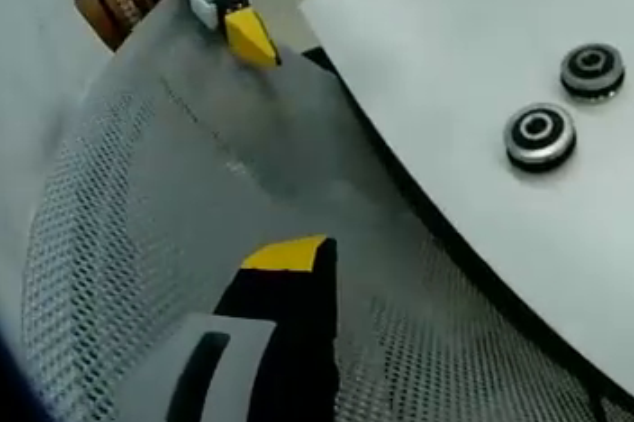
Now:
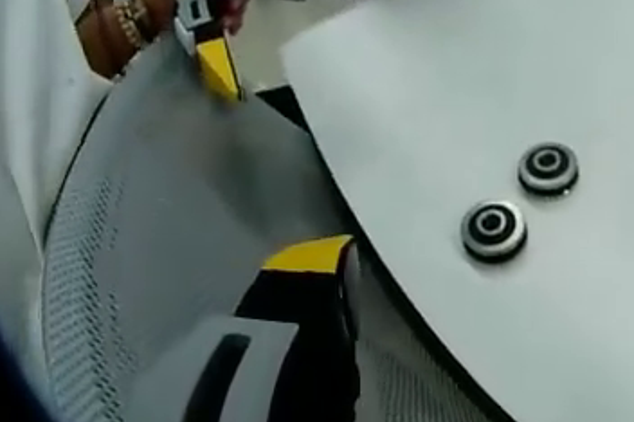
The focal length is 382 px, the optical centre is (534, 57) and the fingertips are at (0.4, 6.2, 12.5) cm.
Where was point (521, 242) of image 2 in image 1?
[570, 146]
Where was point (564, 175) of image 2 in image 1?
[609, 75]
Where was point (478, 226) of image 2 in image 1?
[522, 131]
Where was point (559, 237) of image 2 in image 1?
[606, 142]
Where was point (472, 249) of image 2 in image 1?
[516, 158]
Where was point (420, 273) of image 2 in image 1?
[460, 192]
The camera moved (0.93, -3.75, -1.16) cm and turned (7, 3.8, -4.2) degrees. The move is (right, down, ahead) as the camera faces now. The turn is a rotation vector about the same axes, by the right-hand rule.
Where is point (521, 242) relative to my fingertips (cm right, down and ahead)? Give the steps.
In image 1: (570, 146)
Lens distortion: too large to triangulate
Depth ≈ 22.5 cm
Right of the camera ≈ -0.8 cm
Down from the camera ≈ 11.9 cm
Offset = (right, down, depth) − fingertips = (-0.8, 11.9, 22.5) − (0.4, 6.2, 12.5) = (-1.2, 5.7, 10.0) cm
Between the fingers? no
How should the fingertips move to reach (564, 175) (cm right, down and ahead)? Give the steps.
In image 1: (609, 75)
Lens distortion: too large to triangulate
Depth ≈ 25.4 cm
Right of the camera ≈ 2.0 cm
Down from the camera ≈ 8.2 cm
Offset = (right, down, depth) − fingertips = (2.0, 8.2, 25.4) − (0.4, 6.2, 12.5) = (1.6, 2.0, 12.9) cm
Between the fingers? no
